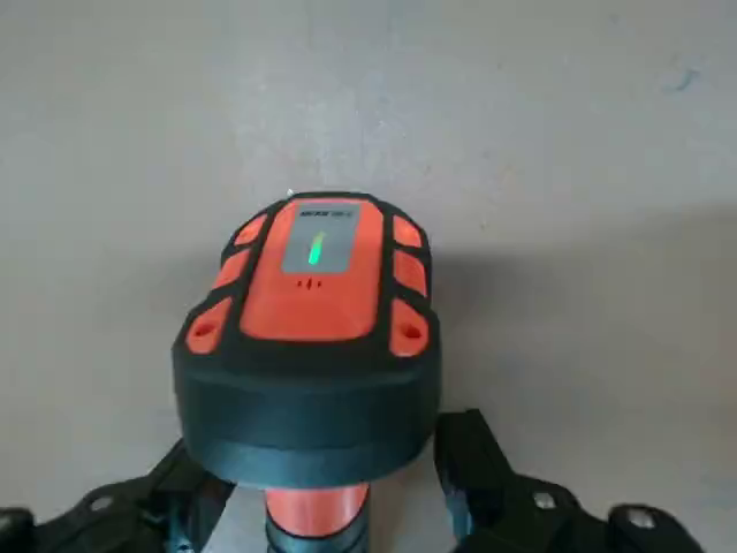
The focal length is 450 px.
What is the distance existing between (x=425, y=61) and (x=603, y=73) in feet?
0.231

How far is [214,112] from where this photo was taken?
0.574 feet

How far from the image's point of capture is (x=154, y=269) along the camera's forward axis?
18.4 centimetres

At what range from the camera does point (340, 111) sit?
0.175 m

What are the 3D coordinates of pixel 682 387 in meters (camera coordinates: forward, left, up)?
(0.192, -0.135, -0.046)

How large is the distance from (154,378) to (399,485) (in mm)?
117

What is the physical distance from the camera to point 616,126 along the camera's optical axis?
0.176m

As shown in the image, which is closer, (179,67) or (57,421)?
(179,67)

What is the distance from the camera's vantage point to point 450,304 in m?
0.187

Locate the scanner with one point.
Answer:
(313,345)

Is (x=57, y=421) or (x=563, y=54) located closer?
(x=563, y=54)

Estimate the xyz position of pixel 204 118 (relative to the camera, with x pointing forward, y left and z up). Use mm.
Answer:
(175, 66, 65)

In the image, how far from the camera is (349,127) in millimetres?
176

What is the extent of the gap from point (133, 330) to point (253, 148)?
0.092 m

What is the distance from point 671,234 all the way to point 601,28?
87 mm

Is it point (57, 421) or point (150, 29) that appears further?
point (57, 421)

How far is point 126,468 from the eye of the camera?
19.7 centimetres

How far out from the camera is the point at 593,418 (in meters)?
0.194
